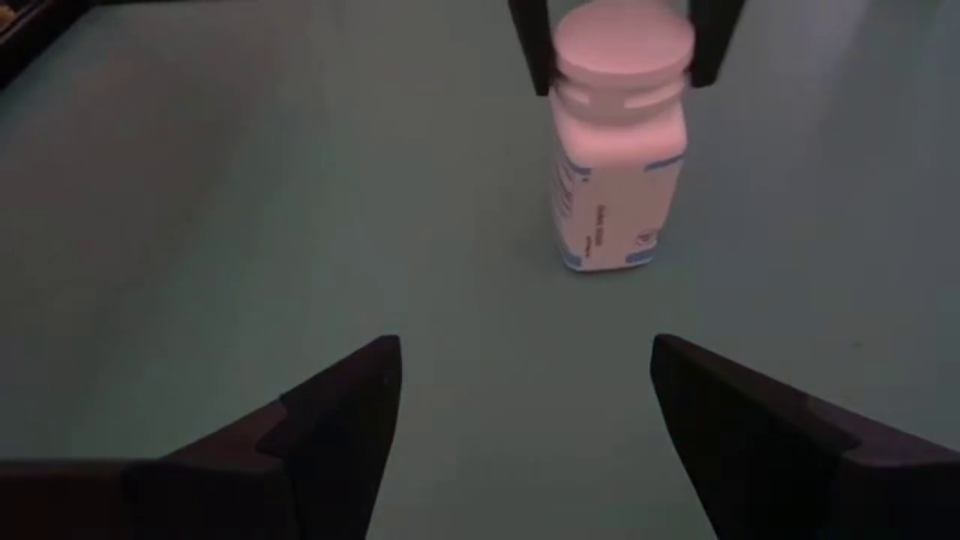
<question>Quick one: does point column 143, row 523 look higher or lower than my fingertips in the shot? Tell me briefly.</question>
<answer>In the shot, point column 143, row 523 appears lower than the fingertips.</answer>
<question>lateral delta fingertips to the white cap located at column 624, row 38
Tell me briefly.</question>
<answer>I'd say 2.9 centimetres right.</answer>
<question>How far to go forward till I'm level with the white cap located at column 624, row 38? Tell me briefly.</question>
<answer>Close to 5.5 centimetres.</answer>
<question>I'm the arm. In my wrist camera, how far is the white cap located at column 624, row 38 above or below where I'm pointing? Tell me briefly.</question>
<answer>Looks like 7.2 centimetres up.</answer>
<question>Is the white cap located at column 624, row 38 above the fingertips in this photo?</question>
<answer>Yes.</answer>
